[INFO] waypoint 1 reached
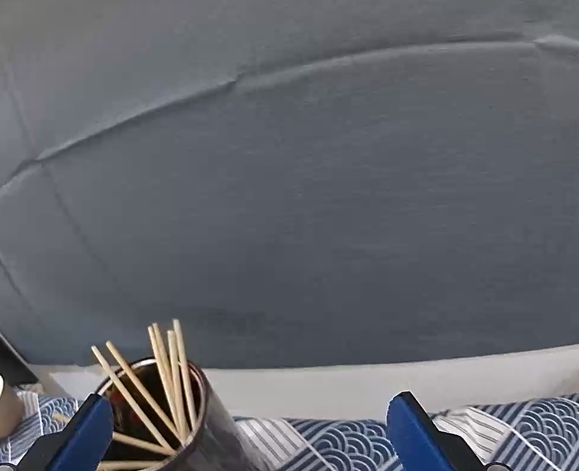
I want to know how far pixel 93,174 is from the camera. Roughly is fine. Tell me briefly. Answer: Estimated at 29 cm.
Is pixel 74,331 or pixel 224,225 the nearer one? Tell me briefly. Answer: Closer: pixel 224,225
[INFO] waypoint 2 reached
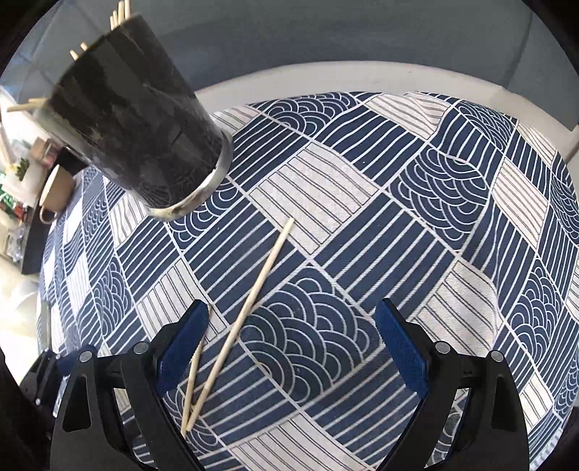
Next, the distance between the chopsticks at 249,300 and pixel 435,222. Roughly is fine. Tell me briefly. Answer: Around 14 cm.
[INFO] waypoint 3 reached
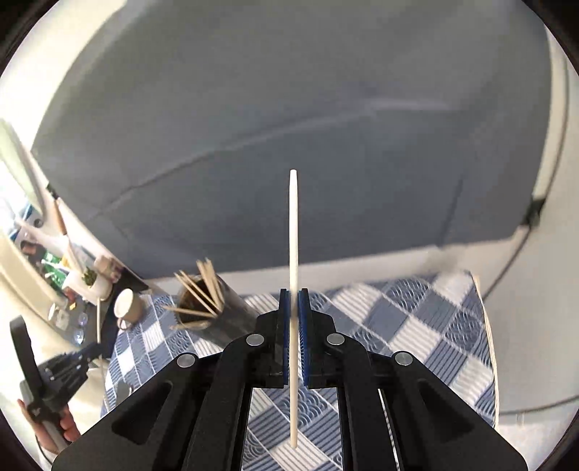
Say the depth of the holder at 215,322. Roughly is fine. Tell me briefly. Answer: Looks like 32 cm.
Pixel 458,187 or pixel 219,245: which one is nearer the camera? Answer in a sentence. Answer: Pixel 458,187 is the nearer one.
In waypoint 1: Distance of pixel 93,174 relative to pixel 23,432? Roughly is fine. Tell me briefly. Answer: Approximately 43 cm.
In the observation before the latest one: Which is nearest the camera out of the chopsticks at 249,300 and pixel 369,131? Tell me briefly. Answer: the chopsticks at 249,300
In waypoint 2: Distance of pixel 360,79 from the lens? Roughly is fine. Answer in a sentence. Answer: It's 21 cm away.
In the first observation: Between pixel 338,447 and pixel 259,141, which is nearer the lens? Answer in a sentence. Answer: Pixel 259,141 is closer.
